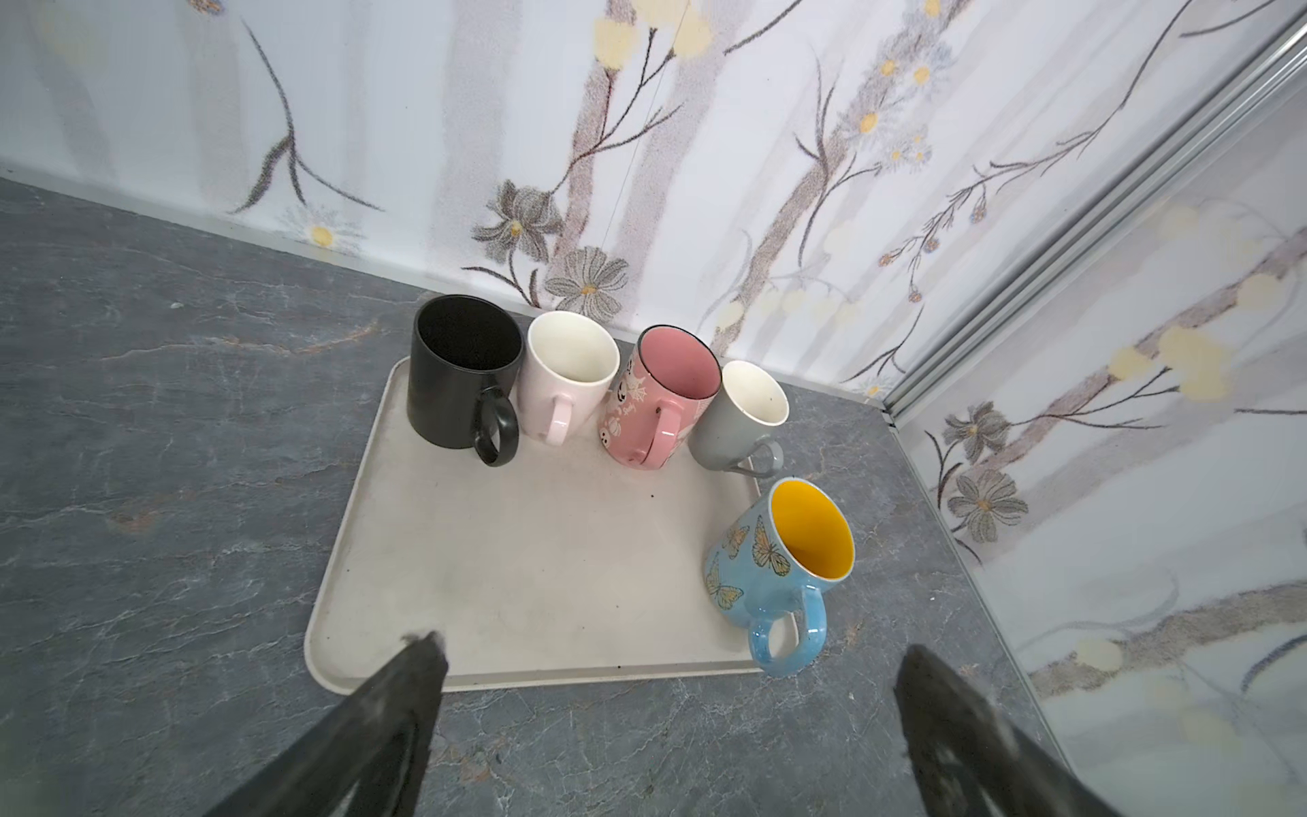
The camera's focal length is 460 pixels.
On screen, must the black mug at column 453, row 382 move down or up to reach the tray at column 529, row 566?
=> Down.
If we moved the black mug at column 453, row 382 instead of the camera, which way sideways would it need to go to be horizontally centred in the photo?
=> Right.
To get to the black mug at column 453, row 382, what vertical direction in the photo does the blue butterfly mug at column 771, row 559 need to move in?
=> Up.
Horizontally, relative to the black mug at column 453, row 382, is the blue butterfly mug at column 771, row 559 left or right in the picture?
=> Right.
